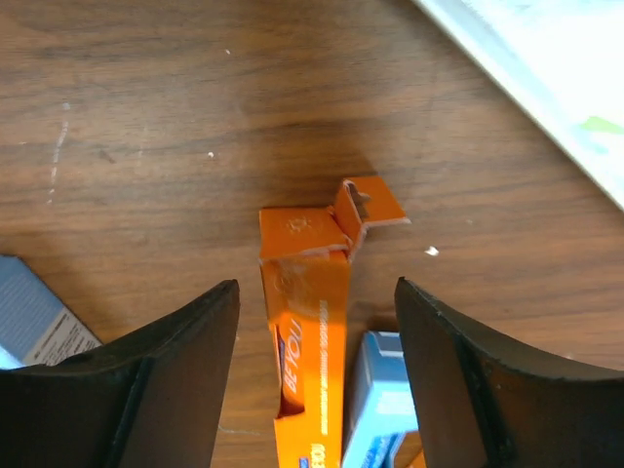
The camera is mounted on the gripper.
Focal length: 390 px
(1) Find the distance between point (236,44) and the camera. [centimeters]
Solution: 12.6 centimeters
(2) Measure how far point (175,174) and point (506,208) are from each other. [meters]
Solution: 0.139 meters
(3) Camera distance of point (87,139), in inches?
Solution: 5.6 inches
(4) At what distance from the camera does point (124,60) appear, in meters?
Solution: 0.128 meters
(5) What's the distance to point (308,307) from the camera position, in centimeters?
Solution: 14.0 centimeters
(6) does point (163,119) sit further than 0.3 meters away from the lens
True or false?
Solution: False
